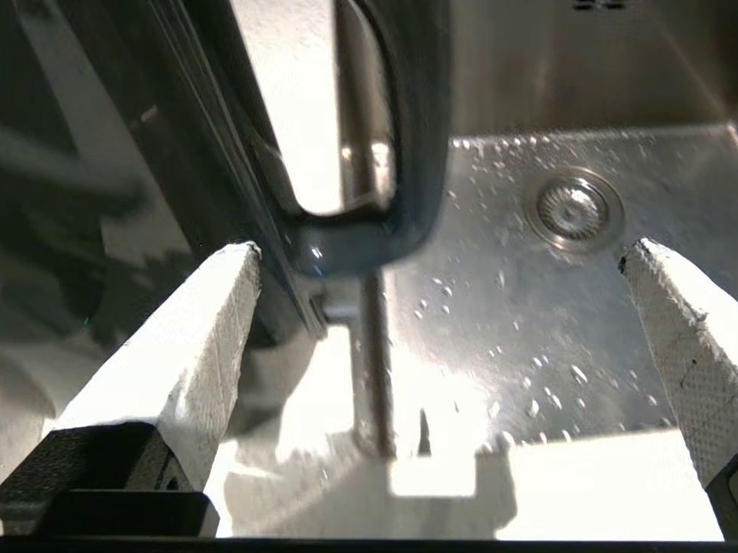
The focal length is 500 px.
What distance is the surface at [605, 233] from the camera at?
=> 557 mm.
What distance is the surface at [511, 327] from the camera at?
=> 518 mm.
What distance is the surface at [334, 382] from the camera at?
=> 267 mm.
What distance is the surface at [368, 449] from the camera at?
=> 249 mm.
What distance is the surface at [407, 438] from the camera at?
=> 485 mm.
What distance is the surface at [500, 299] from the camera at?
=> 531 mm.
